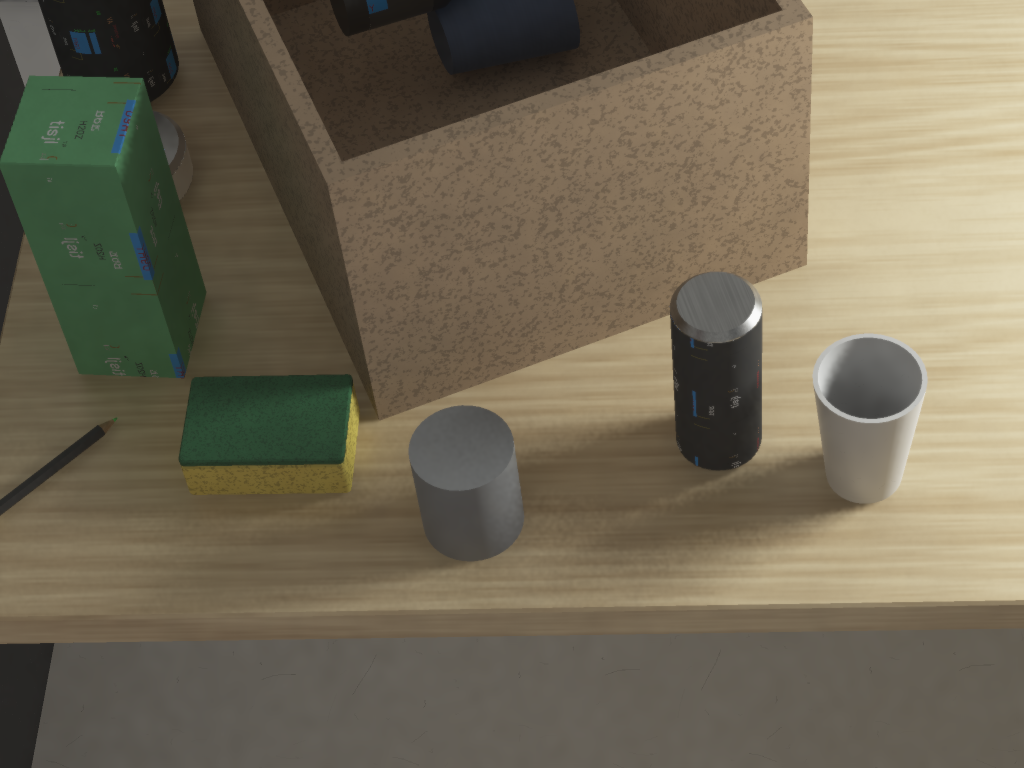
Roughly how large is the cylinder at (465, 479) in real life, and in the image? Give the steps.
Actual span ≈ 9.5 cm
Edges: (455, 406), (477, 560)
Apparent span = √((477 − 455)² + (560 − 406)²) = 156 px
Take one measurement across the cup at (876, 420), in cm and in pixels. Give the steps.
Actual span ≈ 6.0 cm
Edges: (816, 404), (914, 431)
Apparent span = √((914 − 816)² + (431 − 404)²) = 102 px
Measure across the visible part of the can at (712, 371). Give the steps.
Actual span ≈ 5.1 cm
Edges: (673, 371), (761, 371)
Apparent span = 761 − 673 = 88 px
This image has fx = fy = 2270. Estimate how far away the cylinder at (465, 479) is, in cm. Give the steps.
Distance from the camera = focal length × actual span ÷ apparent span = 2270 × 9.5 ÷ 156 = 138.2 cm
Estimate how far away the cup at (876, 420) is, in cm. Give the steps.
Distance from the camera = focal length × actual span ÷ apparent span = 2270 × 6.0 ÷ 102 = 133.5 cm
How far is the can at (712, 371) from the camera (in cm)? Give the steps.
Distance from the camera = focal length × actual span ÷ apparent span = 2270 × 5.1 ÷ 88 = 131.6 cm
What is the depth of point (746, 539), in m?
1.360
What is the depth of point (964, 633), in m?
2.364
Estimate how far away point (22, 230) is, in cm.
237.8
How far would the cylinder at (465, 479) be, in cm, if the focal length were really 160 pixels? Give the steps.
Distance from the camera = focal length × actual span ÷ apparent span = 160 × 9.5 ÷ 156 = 9.7 cm
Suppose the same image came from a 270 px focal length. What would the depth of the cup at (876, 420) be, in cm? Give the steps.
Distance from the camera = focal length × actual span ÷ apparent span = 270 × 6.0 ÷ 102 = 15.9 cm
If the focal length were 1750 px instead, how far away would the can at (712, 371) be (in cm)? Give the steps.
Distance from the camera = focal length × actual span ÷ apparent span = 1750 × 5.1 ÷ 88 = 101.4 cm
